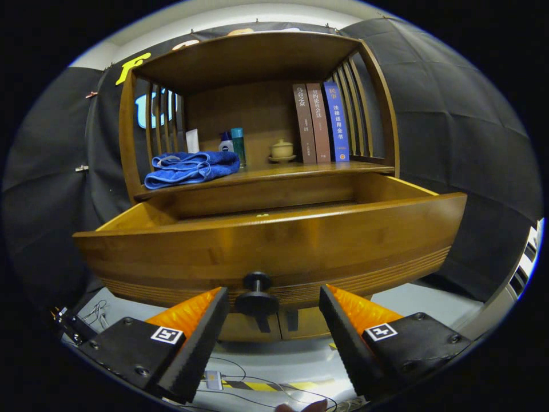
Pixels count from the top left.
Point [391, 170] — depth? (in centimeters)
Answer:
29.7 cm
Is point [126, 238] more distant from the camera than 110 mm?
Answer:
yes
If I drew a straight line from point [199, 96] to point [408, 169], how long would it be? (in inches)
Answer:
39.0 in
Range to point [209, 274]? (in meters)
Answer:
0.149 m
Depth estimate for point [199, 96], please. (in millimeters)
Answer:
543 mm
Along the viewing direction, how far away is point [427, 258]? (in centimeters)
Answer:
15.6 cm
